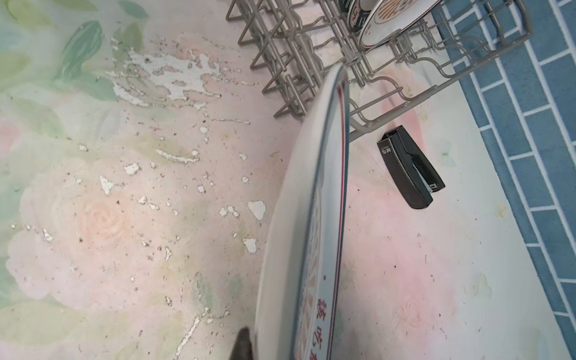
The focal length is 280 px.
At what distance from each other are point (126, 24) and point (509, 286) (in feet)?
2.125

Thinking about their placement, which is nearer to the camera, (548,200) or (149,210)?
(149,210)

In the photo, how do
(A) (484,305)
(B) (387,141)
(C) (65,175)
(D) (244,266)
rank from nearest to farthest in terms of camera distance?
(C) (65,175), (D) (244,266), (B) (387,141), (A) (484,305)

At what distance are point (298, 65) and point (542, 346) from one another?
22.78 inches

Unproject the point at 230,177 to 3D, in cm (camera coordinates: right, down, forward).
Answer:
(-6.1, -0.2, 29.4)

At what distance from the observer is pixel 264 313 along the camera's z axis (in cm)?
7.0

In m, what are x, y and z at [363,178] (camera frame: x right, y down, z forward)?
(0.097, -0.002, 0.391)

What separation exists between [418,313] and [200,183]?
322 millimetres

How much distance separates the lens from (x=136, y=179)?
0.808ft

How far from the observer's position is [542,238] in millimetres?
566

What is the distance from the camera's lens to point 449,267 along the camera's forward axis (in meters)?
0.442

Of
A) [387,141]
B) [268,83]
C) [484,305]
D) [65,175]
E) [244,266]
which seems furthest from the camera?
[484,305]

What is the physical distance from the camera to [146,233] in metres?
0.242

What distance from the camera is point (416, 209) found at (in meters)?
0.421

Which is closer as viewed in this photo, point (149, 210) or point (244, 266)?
point (149, 210)

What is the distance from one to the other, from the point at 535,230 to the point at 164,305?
641mm

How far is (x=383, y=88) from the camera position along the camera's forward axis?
45.0cm

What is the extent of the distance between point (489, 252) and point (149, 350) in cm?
51.2

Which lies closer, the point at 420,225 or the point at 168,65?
the point at 168,65

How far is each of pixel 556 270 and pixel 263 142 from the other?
1.908ft

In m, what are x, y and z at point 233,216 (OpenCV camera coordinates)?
(-0.057, 0.035, 0.286)

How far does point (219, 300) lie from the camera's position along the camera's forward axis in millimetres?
263

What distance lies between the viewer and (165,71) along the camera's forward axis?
28.1 centimetres
